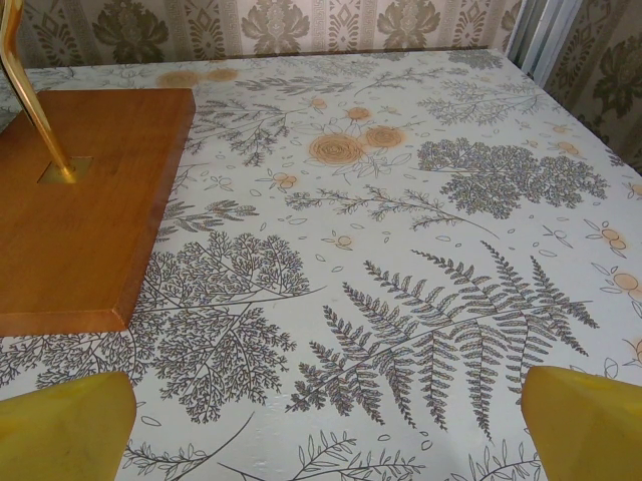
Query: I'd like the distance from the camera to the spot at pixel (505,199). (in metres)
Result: Depth: 0.259 metres.
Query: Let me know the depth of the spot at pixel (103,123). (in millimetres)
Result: Somewhere near 276 millimetres.
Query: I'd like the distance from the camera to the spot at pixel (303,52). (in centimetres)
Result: It's roughly 42.2 centimetres from the lens.
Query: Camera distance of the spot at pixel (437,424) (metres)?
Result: Maybe 0.161 metres.
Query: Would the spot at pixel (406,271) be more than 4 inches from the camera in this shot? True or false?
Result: true
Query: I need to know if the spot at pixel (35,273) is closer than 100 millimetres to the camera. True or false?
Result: false
